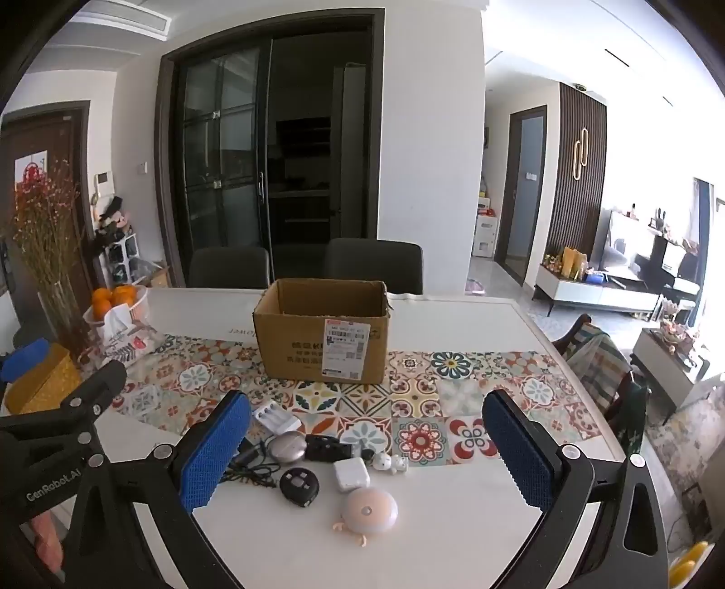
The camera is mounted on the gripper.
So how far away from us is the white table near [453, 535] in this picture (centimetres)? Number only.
27.0
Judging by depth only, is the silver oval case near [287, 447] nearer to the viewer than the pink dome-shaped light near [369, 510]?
No
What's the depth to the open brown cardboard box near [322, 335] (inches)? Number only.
18.6
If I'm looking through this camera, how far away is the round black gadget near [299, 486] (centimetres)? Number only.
31.4
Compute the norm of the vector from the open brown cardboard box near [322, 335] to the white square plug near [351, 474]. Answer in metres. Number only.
0.233
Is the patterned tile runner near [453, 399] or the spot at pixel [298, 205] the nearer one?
patterned tile runner near [453, 399]
